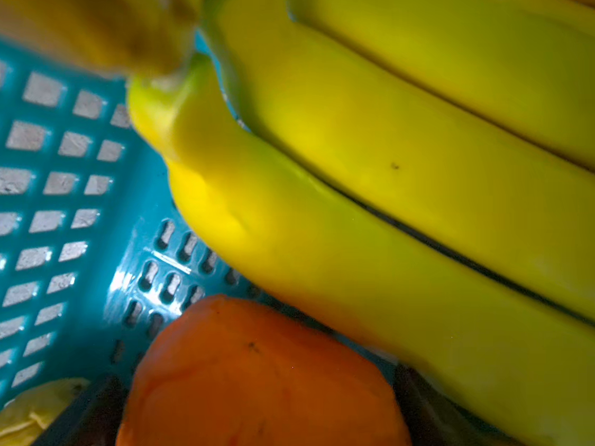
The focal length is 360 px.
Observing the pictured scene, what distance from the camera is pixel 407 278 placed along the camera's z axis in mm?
85

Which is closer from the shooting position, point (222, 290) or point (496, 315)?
point (496, 315)

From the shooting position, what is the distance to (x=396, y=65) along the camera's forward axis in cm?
7.9

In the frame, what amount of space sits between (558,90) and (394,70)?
0.033 m

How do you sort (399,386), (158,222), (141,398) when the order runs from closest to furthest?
(141,398) < (399,386) < (158,222)

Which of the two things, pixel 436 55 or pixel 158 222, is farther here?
pixel 158 222

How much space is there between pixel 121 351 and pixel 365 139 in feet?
0.356

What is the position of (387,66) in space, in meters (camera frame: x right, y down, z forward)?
(0.020, -0.033, 0.080)

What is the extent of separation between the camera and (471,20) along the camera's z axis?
0.078m

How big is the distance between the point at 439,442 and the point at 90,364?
11.2 cm

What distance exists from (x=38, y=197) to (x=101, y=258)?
35mm

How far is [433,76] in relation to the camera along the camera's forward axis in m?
0.080

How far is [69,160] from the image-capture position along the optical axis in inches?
3.65

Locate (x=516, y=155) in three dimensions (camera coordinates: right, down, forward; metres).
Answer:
(0.046, -0.014, 0.081)

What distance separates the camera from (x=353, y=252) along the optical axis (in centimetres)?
8.3

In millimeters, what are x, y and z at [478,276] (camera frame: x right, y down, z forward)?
(39, 11, 86)

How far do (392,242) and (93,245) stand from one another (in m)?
0.095

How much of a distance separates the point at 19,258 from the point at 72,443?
2.01 inches

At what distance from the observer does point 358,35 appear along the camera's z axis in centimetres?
7.7

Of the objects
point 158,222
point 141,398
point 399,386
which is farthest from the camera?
point 158,222

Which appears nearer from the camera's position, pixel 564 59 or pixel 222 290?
pixel 564 59

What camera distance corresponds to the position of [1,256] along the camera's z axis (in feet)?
0.292

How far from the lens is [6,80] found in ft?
0.222
